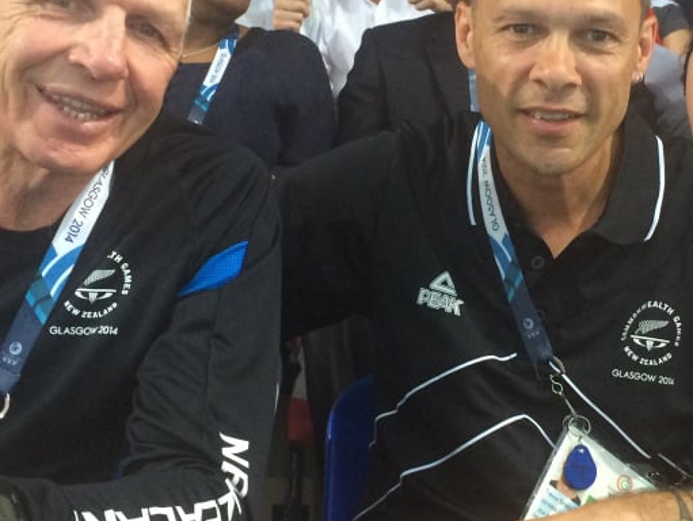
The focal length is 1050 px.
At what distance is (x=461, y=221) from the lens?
1623mm

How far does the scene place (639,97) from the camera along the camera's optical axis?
2717mm

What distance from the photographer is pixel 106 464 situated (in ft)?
4.75

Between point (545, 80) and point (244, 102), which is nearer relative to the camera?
point (545, 80)

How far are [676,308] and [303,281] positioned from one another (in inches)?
22.9

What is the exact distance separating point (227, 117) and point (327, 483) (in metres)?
1.41

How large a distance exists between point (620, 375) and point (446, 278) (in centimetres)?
30

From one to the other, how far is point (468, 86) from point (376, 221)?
128 cm

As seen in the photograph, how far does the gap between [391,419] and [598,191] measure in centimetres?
48

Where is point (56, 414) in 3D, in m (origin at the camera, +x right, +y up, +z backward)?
(-0.37, -0.19, -1.38)

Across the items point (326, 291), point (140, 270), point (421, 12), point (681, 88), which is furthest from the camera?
point (421, 12)

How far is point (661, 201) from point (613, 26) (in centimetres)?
28

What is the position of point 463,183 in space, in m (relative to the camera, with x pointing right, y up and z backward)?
(0.19, 0.12, -1.65)

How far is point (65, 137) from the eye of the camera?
4.57ft

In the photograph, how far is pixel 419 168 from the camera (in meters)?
1.69

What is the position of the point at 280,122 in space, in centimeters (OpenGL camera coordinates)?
(-18, 38, -291)

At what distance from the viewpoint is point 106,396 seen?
1.40 metres

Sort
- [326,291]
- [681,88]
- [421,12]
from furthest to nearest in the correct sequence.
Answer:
[421,12] → [681,88] → [326,291]

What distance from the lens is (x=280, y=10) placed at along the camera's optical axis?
11.3ft

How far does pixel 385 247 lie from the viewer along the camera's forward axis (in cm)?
164

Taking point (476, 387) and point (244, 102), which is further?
point (244, 102)

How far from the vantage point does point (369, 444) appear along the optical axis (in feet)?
5.71

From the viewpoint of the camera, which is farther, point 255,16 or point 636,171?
point 255,16
